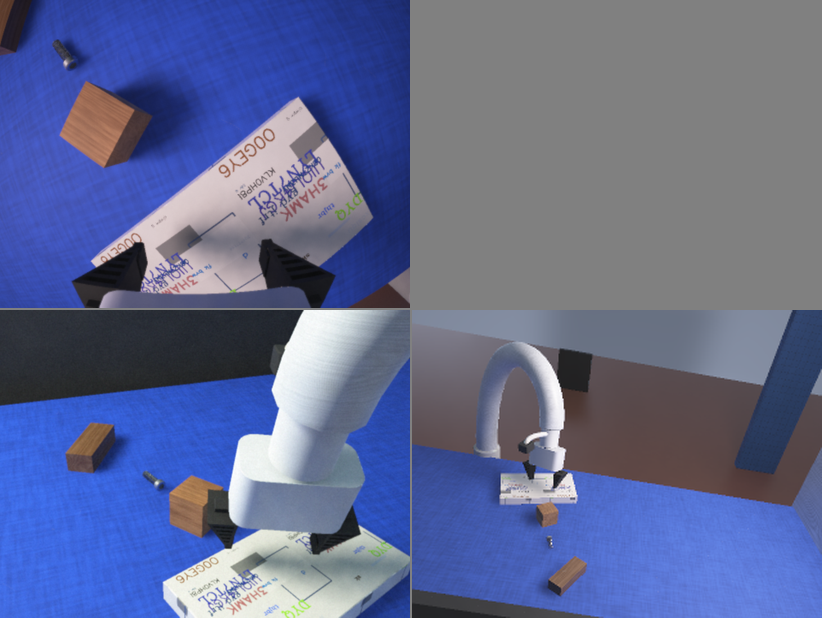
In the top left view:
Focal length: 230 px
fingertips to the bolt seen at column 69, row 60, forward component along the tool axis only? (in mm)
77 mm
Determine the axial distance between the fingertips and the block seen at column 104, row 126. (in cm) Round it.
3 cm
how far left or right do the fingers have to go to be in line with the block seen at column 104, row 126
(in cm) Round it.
left by 7 cm
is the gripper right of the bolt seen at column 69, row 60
yep
